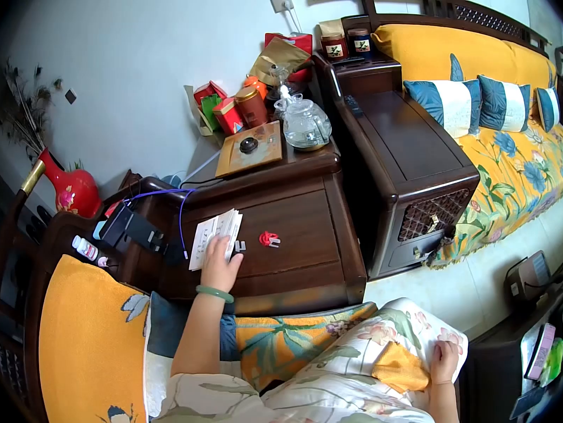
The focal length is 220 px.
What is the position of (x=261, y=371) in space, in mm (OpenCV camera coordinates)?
(-60, 481, 519)

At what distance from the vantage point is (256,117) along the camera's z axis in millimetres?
819

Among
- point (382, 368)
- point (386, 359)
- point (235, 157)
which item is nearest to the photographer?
point (382, 368)

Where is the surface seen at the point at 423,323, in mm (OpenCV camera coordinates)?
(359, 291, 409)

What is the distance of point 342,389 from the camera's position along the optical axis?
9.68 inches

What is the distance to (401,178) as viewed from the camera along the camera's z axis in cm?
50.8

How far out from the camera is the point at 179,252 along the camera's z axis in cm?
57.2

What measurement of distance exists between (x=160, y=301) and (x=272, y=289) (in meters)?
0.294

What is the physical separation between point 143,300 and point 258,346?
359 millimetres

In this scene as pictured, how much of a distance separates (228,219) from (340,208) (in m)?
0.267

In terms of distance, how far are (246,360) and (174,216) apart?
500 millimetres

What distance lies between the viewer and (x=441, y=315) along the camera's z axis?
753 millimetres

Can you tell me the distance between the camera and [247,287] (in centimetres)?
47.8

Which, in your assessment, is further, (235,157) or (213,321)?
(235,157)

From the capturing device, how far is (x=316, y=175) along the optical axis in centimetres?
55.8

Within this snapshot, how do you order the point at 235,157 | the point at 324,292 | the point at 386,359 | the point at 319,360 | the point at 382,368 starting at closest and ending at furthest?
1. the point at 382,368
2. the point at 386,359
3. the point at 319,360
4. the point at 324,292
5. the point at 235,157

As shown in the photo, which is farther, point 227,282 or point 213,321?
point 227,282

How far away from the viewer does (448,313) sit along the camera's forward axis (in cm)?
74.5

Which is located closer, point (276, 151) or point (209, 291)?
point (209, 291)

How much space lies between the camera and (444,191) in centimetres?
42.2

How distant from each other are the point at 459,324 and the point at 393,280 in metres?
0.501

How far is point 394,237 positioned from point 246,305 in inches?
19.93

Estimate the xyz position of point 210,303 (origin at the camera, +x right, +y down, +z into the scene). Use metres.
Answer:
(-0.127, 0.165, 0.350)
